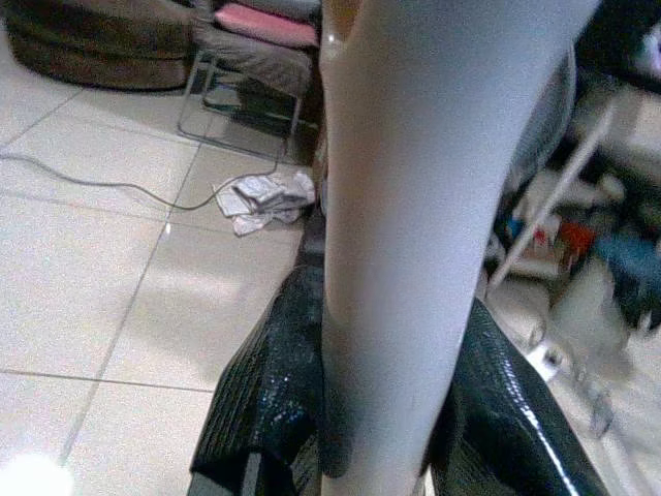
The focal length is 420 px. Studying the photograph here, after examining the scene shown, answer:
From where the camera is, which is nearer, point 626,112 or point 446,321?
point 446,321

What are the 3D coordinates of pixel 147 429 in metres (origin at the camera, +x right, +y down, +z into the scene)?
(-0.308, 0.302, 0.709)

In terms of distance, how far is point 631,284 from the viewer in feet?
3.38

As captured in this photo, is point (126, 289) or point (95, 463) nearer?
point (95, 463)

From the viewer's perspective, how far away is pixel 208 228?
43.96 inches

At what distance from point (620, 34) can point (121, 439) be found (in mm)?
1237

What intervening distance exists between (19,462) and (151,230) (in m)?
0.55

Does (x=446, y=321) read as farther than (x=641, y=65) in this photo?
No

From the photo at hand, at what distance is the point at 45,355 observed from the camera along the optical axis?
0.75 m

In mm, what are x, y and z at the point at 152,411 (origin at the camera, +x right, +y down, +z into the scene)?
(-309, 282, 733)

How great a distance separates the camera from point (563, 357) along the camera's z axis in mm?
1112

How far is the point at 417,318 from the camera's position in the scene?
0.177 ft

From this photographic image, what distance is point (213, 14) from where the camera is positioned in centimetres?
132.4

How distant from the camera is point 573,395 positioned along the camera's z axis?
3.286 feet

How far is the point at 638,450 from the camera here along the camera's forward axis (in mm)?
925

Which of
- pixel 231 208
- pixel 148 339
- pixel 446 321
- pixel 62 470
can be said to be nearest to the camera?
pixel 446 321

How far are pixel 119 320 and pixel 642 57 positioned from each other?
4.108 ft

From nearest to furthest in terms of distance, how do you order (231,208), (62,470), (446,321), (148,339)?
(446,321)
(62,470)
(148,339)
(231,208)

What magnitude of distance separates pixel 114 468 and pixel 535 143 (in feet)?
2.89

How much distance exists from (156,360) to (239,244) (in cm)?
38.6

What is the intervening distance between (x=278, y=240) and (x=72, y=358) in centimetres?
55.8

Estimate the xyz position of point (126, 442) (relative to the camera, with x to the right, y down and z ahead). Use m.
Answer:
(-0.331, 0.314, 0.686)

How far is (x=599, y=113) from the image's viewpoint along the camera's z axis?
99.0 centimetres
